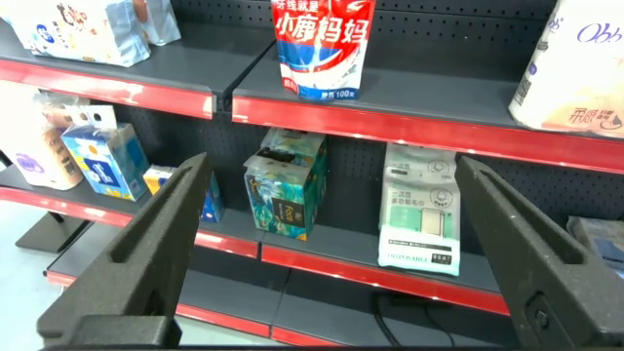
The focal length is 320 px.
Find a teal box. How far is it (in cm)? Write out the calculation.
Location: (104, 149)
Edges: (93, 126), (137, 199)
Size in pixels = √((137 - 93)² + (199 - 126)²) = 85 px
Physical size ≈ 19.1 cm
Distance from the camera = focal length × physical size / size in pixels = 320 × 19.1 / 85 = 71.9 cm
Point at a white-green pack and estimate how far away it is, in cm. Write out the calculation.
Location: (419, 215)
Edges: (381, 207), (459, 212)
Size in pixels = √((459 - 381)² + (212 - 207)²) = 78 px
Physical size ≈ 16.8 cm
Distance from the camera = focal length × physical size / size in pixels = 320 × 16.8 / 78 = 68.9 cm
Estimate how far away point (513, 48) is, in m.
0.592
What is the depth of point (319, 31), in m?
0.421
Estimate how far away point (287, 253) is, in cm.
70.8
